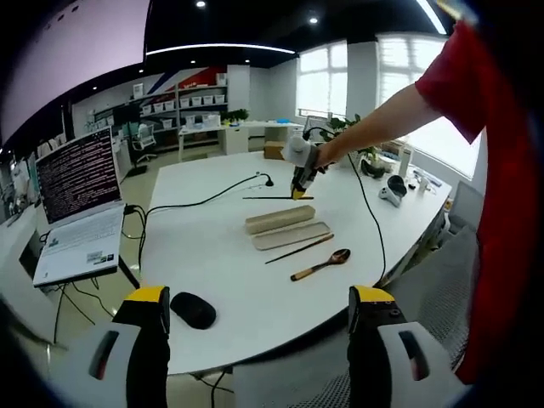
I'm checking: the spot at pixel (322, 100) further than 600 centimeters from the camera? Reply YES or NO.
NO
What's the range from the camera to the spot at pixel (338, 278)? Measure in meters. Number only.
0.384
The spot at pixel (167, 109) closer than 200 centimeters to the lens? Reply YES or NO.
NO
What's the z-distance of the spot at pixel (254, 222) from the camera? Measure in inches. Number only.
21.7
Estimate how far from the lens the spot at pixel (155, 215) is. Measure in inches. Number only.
24.1
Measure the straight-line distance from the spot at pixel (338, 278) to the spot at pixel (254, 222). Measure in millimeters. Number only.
296
